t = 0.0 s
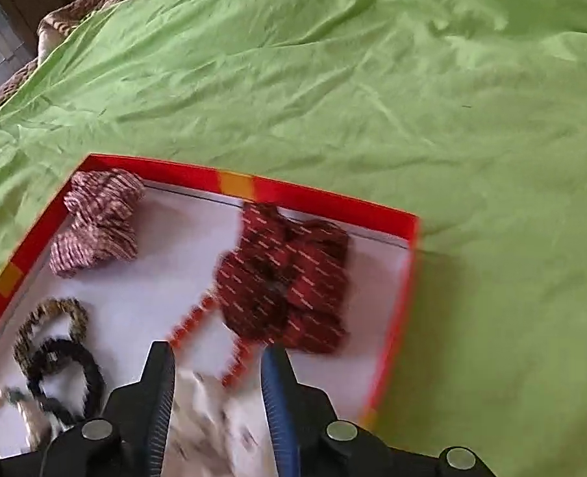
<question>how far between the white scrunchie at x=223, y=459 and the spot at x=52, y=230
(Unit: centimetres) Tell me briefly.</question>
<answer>Approximately 22.8 cm.</answer>
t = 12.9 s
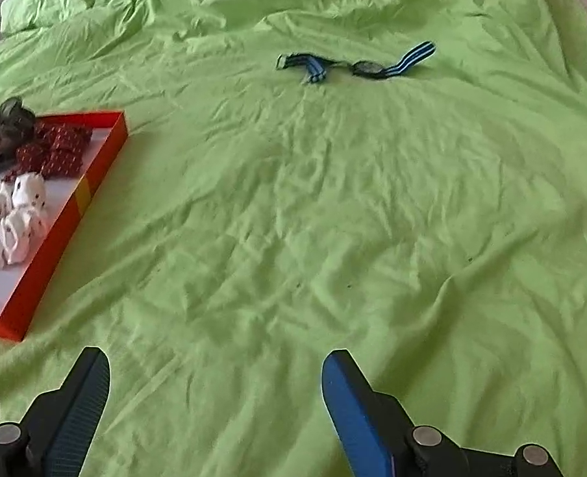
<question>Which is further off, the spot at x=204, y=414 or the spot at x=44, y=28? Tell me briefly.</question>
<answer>The spot at x=44, y=28, by depth.</answer>
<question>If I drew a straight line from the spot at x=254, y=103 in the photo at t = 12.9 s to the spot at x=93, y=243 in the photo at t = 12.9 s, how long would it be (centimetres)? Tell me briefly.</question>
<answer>Just about 24.1 cm.</answer>
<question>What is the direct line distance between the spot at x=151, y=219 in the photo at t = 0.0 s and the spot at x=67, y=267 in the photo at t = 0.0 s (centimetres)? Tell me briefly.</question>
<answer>They're about 7.2 cm apart.</answer>
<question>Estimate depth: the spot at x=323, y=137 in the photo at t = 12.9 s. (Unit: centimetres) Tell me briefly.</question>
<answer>Around 38.7 cm.</answer>
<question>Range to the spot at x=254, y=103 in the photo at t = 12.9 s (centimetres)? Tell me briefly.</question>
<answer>Roughly 42.8 cm.</answer>
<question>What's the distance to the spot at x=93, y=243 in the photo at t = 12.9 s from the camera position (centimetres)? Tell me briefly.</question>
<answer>Its depth is about 28.3 cm.</answer>
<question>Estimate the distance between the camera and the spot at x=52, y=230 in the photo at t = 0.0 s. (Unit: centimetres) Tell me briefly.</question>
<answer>Its depth is about 27.6 cm.</answer>
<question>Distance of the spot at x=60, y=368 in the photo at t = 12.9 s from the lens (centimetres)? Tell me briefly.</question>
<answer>Somewhere near 20.5 cm.</answer>
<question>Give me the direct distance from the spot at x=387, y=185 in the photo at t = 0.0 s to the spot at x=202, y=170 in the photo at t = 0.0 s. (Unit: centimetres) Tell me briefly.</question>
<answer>roughly 13.0 cm</answer>
